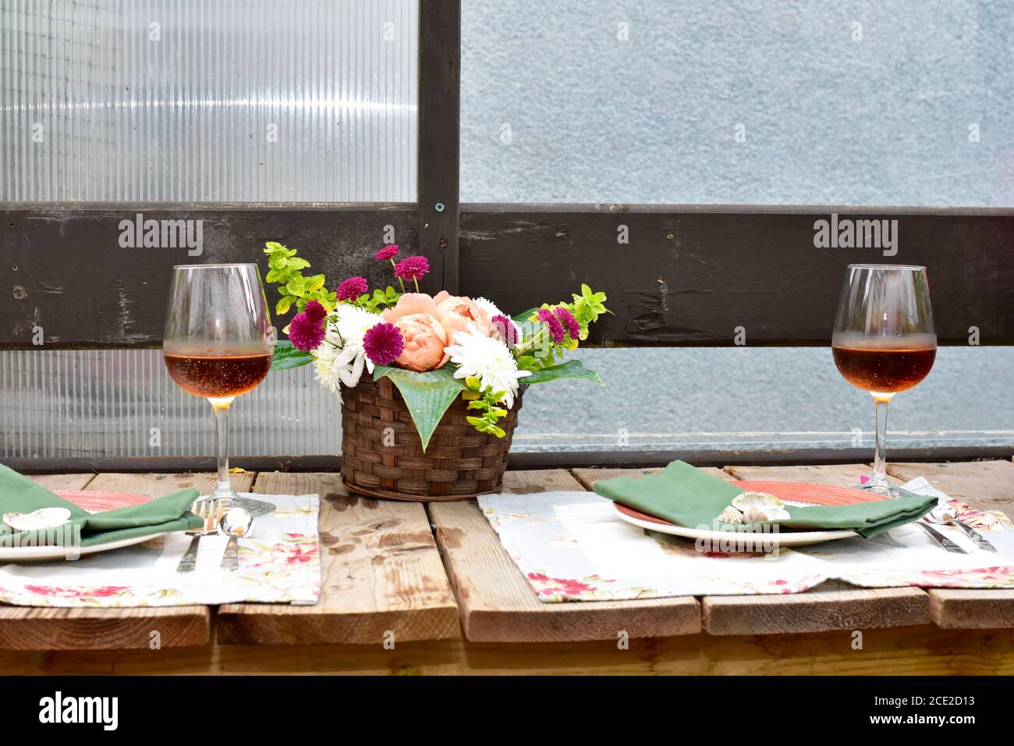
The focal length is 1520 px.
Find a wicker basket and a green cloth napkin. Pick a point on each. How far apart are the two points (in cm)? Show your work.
Wicker basket: pixel (406, 459), depth ≈ 143.9 cm
Green cloth napkin: pixel (714, 495), depth ≈ 131.6 cm
Gap in the image plane ≈ 27.5 cm
Depth gap = 143.9 − 131.6 = 12.3 cm
Straight-line distance = √(gap in the image plane² + depth gap²) = √(27.5² + 12.3²) = 30.1 cm
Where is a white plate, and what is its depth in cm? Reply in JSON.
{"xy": [740, 537], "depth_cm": 121.9}
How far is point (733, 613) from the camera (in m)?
1.13
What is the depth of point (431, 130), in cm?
168.3
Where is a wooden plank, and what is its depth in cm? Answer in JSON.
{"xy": [513, 594], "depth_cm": 114.8}
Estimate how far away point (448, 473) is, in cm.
144.5
